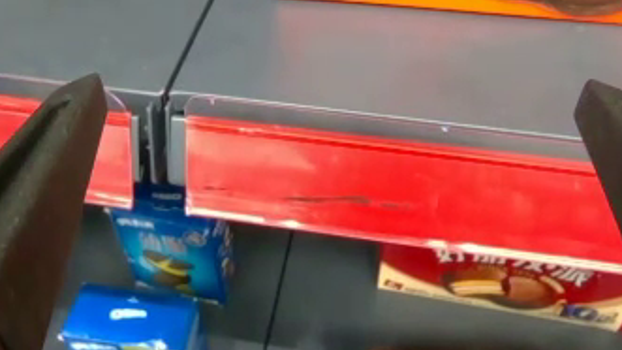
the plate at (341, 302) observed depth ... not in the image
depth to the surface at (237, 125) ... 0.238 m
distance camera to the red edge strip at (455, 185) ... 0.237 m
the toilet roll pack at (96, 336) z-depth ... not in this picture
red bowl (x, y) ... not visible
